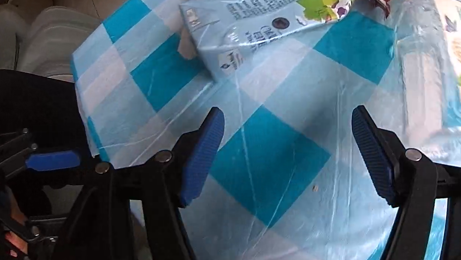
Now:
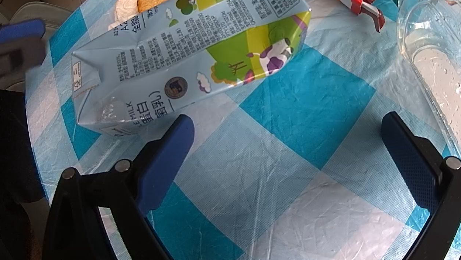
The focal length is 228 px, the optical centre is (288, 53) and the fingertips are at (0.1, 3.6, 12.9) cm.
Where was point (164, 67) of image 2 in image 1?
[267, 12]
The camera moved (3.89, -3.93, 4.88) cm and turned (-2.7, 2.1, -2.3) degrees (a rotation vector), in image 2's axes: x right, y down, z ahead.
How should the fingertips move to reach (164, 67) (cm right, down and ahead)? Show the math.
In image 1: (267, 12)
Lens distortion: too large to triangulate
Estimated depth ≈ 9.1 cm
Right of the camera ≈ -5.5 cm
Down from the camera ≈ 0.6 cm
From the fingertips = (right, down, depth) - fingertips = (-5.5, 0.6, 9.1) - (0.1, 3.6, 12.9) = (-5.6, -3.0, -3.8) cm
Between the fingers? no
